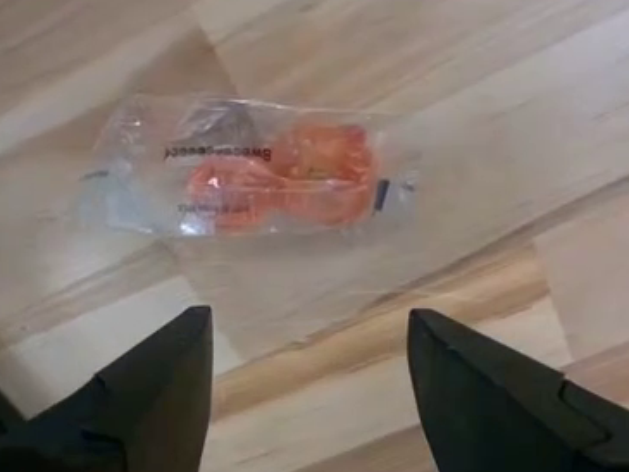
depth of point column 471, row 95 (meters): 0.130
depth of point column 14, row 336 (meters): 0.146
depth of point column 338, row 186 (meters): 0.127
depth of point column 538, row 188 (meters): 0.141
depth of point column 614, row 92 (meters): 0.133
depth of point column 497, row 398 (meters): 0.076
